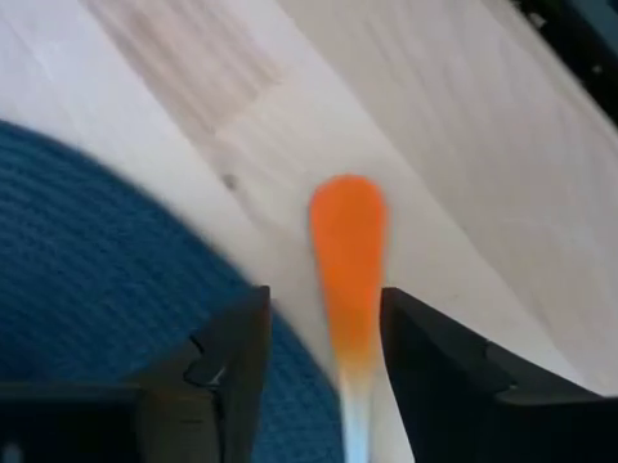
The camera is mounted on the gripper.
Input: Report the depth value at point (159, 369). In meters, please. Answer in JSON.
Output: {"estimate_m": 0.063}
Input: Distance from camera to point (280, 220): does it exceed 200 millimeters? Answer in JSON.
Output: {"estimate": false}
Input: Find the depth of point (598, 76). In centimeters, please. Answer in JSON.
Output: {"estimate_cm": 12.5}
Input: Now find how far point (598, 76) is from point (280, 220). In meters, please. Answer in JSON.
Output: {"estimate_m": 0.103}
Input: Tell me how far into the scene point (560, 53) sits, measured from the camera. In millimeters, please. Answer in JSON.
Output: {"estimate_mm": 126}
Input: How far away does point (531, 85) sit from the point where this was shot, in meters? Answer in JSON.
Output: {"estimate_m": 0.127}
